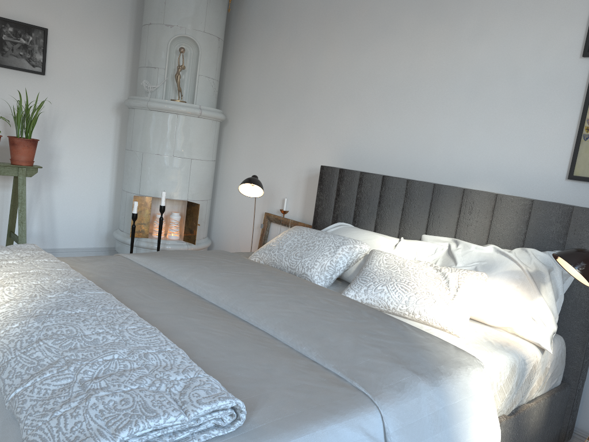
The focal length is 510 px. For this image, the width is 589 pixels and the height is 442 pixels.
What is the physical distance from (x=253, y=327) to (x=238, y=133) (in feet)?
9.01

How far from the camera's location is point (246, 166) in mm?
4055

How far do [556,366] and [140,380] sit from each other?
1.68m

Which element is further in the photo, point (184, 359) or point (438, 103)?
point (438, 103)

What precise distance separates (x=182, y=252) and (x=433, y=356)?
1.27m

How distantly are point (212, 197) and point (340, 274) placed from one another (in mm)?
2369

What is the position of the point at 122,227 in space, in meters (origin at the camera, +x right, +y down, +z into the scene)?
(-1.33, -0.02, 3.96)

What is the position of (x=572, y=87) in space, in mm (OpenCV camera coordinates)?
(1237, -635, 2273)

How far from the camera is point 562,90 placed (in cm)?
230

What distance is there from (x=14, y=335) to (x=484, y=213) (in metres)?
1.99

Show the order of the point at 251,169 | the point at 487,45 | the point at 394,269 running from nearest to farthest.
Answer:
the point at 394,269, the point at 487,45, the point at 251,169

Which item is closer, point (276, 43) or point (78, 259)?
point (78, 259)

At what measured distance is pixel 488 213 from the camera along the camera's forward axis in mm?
2393

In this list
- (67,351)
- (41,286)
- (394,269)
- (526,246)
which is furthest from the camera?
(526,246)

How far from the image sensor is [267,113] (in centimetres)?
386

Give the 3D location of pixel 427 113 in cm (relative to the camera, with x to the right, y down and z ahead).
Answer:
(73, -65, 283)

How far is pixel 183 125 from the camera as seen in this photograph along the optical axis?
375 centimetres

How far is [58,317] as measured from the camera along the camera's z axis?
1314mm

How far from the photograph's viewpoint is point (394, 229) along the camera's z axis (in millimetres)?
2791

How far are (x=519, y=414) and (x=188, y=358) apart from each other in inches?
49.1

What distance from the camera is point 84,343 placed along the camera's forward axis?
120 cm

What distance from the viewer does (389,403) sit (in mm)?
1284
